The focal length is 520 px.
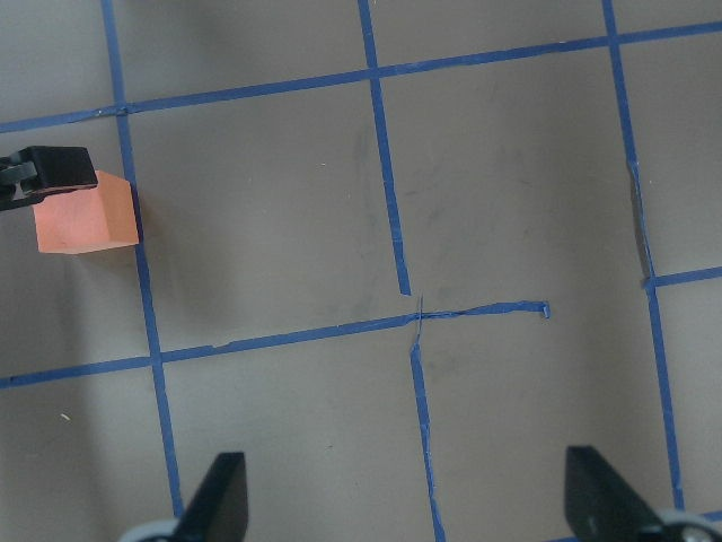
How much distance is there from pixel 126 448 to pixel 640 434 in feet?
1.624

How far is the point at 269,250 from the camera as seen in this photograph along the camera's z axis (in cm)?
49.9

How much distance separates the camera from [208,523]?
0.365ft

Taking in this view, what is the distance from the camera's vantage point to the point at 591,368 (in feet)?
1.665

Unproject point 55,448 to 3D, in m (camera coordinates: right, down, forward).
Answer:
(-0.292, 0.167, 0.496)

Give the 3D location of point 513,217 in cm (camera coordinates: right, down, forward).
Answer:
(14.6, -5.3, 50.4)

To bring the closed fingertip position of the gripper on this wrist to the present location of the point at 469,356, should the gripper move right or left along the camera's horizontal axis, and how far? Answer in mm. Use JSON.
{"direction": "right", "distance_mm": 91}

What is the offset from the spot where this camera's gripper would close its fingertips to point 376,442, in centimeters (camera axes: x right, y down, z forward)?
(0.1, 10.5, 34.3)

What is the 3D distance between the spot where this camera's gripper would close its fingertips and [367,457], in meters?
0.363

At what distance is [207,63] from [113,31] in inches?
3.68

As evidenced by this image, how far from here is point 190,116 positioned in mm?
496

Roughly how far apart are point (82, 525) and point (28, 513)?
0.174 ft

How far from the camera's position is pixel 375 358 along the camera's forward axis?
50.3cm

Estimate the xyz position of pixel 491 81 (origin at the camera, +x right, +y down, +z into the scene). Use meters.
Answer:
(0.123, -0.183, 0.502)

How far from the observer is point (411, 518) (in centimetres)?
50.5

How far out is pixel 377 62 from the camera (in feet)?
1.641

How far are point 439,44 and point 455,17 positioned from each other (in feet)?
0.099

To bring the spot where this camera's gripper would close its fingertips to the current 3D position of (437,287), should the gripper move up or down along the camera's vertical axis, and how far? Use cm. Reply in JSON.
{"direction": "up", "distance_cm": 4.4}

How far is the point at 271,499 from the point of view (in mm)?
501

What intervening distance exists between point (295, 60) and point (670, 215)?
1.286ft

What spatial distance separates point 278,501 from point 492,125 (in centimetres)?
41.5

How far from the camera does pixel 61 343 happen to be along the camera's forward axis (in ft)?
1.627
